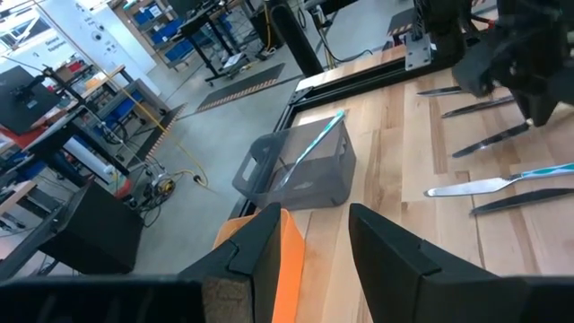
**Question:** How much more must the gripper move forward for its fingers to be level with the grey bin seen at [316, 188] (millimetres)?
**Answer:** 315 millimetres.

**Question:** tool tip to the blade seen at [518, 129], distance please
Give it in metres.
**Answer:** 0.426 metres.

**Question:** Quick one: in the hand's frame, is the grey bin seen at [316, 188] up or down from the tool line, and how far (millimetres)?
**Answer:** 134 millimetres down.

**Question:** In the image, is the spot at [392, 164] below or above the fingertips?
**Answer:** Above.

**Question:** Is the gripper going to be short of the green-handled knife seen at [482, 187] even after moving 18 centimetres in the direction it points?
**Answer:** Yep.

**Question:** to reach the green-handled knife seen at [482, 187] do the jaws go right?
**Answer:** Yep.

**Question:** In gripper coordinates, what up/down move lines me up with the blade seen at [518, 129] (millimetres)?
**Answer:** 35 millimetres down.

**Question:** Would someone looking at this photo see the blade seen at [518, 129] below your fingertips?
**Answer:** Nope.

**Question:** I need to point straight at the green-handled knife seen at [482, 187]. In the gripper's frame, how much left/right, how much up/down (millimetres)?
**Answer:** 233 millimetres to the right; 95 millimetres down.

